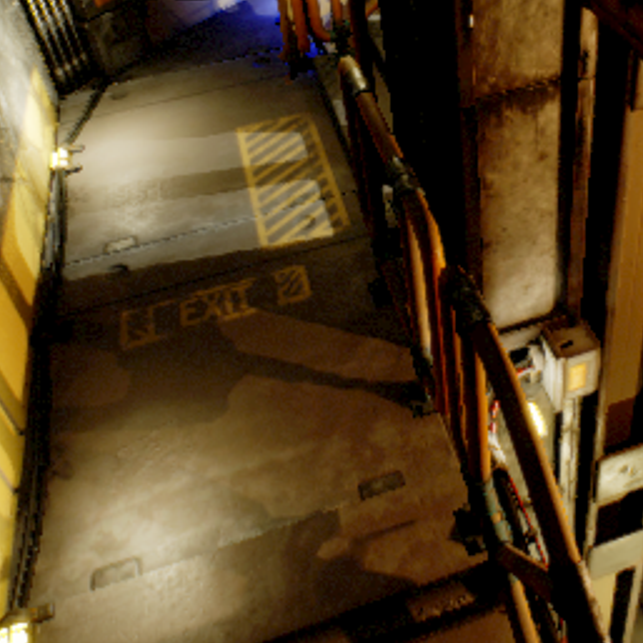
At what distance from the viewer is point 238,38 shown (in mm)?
6513

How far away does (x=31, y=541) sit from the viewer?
382 cm

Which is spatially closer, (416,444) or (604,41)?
(604,41)

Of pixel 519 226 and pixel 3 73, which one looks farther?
pixel 3 73

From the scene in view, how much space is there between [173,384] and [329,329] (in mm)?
795

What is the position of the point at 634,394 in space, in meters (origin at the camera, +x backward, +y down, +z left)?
(-4.80, 0.41, -1.87)

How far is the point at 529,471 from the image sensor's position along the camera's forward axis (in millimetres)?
2219

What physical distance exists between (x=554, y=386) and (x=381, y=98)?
2.29 m

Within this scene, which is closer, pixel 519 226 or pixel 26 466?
pixel 519 226

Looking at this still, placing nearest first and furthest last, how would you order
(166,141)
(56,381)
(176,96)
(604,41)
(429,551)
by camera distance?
1. (604,41)
2. (429,551)
3. (56,381)
4. (166,141)
5. (176,96)

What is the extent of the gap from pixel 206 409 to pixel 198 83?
3024 mm

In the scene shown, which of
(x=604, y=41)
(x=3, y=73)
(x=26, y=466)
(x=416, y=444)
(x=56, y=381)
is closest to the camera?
(x=604, y=41)

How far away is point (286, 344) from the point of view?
4.27 meters

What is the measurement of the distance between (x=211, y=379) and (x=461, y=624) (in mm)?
1596

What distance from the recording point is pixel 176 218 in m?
5.07

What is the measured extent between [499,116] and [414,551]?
1.76 meters

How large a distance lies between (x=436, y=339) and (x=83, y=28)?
14.5 feet

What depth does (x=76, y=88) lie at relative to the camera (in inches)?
246

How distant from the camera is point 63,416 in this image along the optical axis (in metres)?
4.22

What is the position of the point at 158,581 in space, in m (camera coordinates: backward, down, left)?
(-3.60, 0.97, 0.61)

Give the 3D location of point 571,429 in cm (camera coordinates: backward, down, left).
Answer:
(-461, 57, -142)

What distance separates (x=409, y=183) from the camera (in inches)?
112

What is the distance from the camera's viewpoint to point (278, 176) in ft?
17.0
